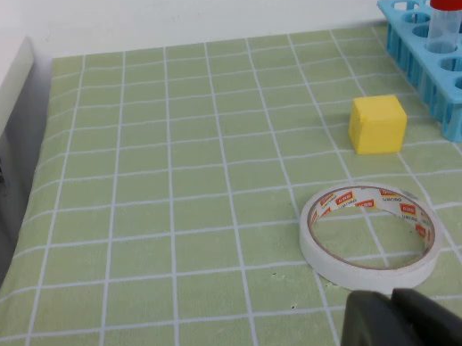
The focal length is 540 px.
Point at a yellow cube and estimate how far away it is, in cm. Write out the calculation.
Position in the image: (377, 124)
Edges: (350, 124), (406, 124)
Size in pixels = 406 - 350 = 56 px
True size: about 4.6 cm
Depth = focal length * true size / size in pixels = 540 * 4.6 / 56 = 44.4 cm
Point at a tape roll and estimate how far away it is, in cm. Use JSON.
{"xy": [343, 273], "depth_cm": 36.0}
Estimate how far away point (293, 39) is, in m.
0.662
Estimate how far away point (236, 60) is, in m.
0.641
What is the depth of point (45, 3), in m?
0.654
